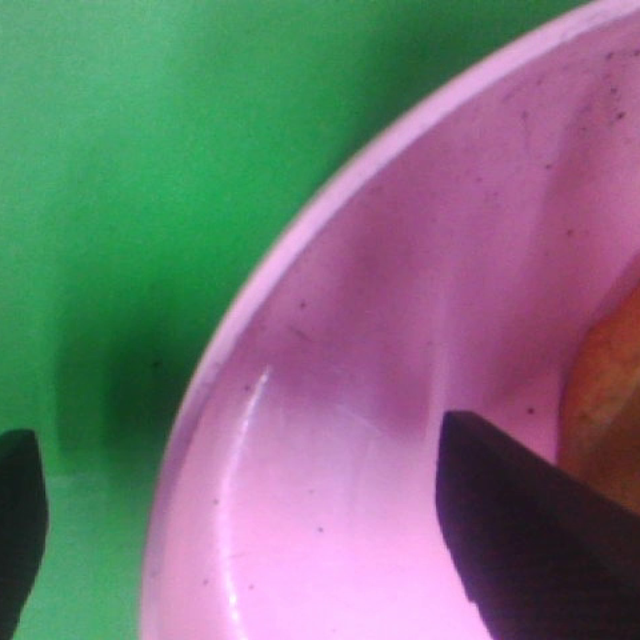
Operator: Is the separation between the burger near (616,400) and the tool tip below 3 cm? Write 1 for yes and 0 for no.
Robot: 0
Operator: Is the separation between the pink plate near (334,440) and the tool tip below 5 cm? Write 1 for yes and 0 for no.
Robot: 1
